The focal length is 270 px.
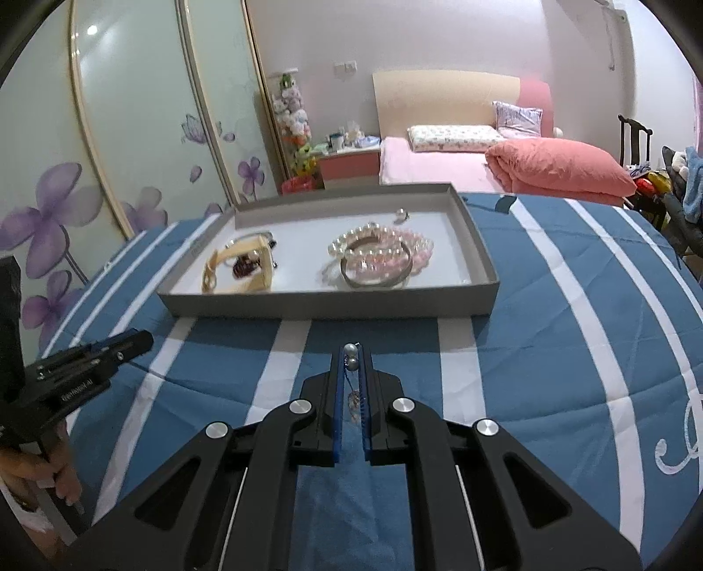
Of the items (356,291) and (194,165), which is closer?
(356,291)

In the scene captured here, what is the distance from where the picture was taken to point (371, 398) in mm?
82

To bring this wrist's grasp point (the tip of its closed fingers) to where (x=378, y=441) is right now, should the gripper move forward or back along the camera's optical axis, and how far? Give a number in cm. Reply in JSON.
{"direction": "back", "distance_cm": 6.6}

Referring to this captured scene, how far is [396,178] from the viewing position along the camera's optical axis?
125.6cm

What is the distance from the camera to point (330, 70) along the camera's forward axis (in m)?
1.61

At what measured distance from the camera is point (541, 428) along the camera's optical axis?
12.1cm

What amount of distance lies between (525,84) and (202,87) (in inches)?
88.97

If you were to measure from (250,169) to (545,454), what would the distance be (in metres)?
2.00

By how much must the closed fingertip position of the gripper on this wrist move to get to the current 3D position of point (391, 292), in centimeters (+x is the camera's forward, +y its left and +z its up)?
(6.1, -2.7, 3.1)

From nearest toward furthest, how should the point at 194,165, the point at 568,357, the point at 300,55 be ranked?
the point at 568,357 → the point at 194,165 → the point at 300,55

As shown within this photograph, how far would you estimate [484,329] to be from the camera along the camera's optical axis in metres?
0.19

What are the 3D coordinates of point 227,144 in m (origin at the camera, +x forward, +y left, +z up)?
(1.406, 0.771, 0.878)

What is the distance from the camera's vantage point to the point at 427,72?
1490 mm

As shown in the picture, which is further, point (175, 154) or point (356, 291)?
point (175, 154)

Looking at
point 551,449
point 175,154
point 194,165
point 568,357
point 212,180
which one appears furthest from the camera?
point 212,180

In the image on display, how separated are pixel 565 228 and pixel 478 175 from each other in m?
1.08

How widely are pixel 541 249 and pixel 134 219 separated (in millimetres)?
1274

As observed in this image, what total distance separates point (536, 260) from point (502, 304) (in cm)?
8.5

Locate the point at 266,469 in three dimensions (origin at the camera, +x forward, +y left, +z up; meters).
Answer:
(0.048, 0.019, -0.041)

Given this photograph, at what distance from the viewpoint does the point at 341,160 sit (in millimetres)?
1802

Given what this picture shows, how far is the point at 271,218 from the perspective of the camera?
0.38 m

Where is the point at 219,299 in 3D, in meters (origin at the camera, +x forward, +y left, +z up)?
(0.221, 0.117, -0.013)

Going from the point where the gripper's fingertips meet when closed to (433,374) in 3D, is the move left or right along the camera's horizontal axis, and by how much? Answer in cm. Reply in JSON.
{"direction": "right", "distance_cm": 5.4}

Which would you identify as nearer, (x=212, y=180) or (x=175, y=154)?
(x=175, y=154)

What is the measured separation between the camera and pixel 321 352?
0.655 ft

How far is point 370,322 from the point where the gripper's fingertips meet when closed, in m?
0.09
